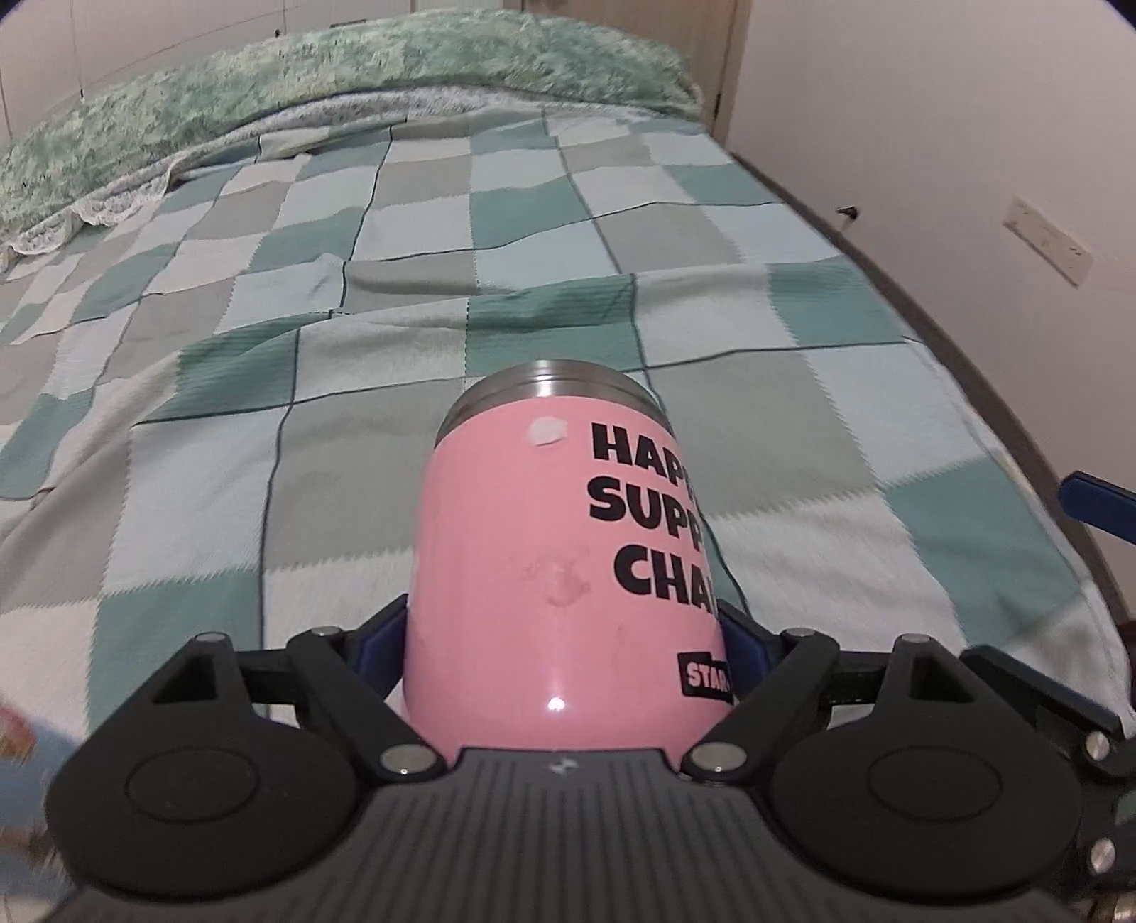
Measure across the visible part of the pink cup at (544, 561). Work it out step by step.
Physical span ≈ 7.6 cm
Edges: (414, 558), (708, 567)
Span in the image = √((708 - 414)² + (567 - 558)²) = 294 px
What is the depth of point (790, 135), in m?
1.484
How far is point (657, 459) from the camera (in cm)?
14.1
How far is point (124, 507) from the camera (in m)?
0.206
